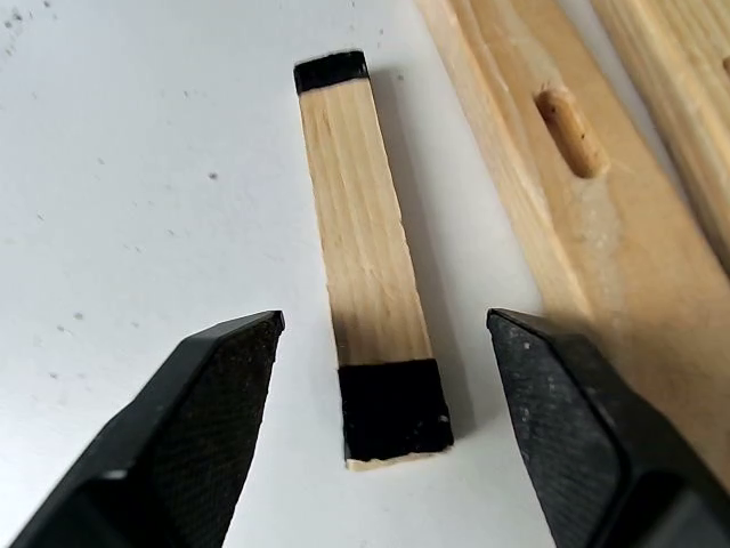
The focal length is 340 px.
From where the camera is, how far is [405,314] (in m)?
0.099

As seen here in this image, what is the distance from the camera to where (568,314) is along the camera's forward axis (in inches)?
3.74

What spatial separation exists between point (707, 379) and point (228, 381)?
109 millimetres

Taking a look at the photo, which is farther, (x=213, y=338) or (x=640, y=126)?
(x=640, y=126)

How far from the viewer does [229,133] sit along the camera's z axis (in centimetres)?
13.7

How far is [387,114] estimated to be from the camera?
0.134 meters

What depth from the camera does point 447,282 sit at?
0.114 m

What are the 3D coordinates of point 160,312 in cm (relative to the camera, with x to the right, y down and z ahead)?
(-7.4, 0.6, 11.9)

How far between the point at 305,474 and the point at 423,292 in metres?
0.064

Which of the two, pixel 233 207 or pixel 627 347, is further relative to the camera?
pixel 233 207

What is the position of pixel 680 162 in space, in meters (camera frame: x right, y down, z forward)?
(0.101, -0.044, 0.114)

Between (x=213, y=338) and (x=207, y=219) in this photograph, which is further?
(x=207, y=219)

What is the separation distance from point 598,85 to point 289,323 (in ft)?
0.402

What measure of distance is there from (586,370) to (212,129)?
150 millimetres

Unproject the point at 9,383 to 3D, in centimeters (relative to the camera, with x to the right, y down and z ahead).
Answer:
(-12.5, 3.0, 11.7)

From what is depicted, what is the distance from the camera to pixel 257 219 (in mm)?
126

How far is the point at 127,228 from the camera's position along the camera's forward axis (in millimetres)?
129

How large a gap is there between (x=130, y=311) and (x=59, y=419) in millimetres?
41

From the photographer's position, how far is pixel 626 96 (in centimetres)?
12.5

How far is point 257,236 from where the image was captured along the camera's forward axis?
0.124 m

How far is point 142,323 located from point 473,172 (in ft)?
0.419
